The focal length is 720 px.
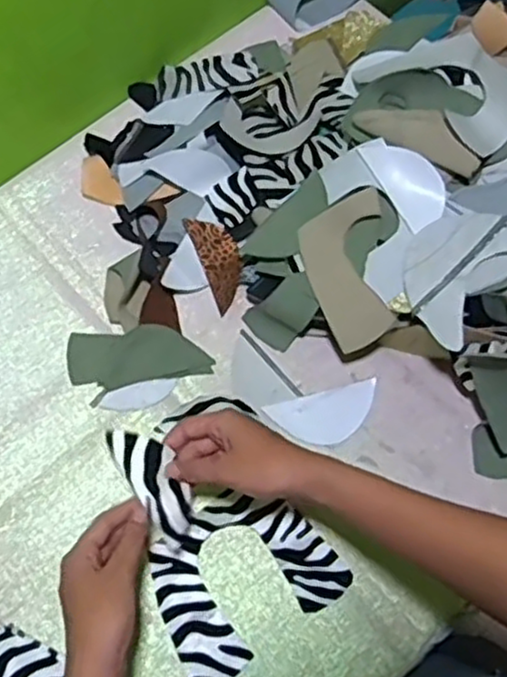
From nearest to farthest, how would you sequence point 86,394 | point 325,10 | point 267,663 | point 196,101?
point 267,663, point 86,394, point 196,101, point 325,10

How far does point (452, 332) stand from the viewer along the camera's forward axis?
62.8cm

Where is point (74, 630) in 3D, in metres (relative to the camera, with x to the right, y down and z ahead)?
(-0.120, 0.192, 0.501)

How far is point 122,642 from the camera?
1.613 ft

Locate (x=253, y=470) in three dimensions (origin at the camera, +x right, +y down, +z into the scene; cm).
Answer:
(-0.1, 9.5, 55.0)

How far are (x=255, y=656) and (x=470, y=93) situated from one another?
0.547m

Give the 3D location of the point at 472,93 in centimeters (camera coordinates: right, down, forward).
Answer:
(21.3, -24.1, 69.7)

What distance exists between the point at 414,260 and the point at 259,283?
15.1 centimetres

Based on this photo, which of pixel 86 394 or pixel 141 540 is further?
pixel 86 394

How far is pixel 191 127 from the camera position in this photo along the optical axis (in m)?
0.770

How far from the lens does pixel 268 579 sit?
649mm

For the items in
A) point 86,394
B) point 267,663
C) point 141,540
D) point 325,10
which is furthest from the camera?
point 325,10

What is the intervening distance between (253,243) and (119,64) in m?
0.256

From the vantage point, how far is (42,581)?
24.99 inches

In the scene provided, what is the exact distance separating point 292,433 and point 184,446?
132 millimetres

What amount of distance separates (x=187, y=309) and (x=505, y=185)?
1.055ft

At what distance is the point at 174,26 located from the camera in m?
0.782

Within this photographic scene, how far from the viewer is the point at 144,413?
0.693m

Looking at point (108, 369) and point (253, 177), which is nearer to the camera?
point (108, 369)

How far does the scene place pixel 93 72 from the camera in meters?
0.739

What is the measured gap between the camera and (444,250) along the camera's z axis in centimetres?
64.7

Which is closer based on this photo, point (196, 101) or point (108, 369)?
point (108, 369)

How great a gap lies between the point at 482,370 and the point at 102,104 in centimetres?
49.4
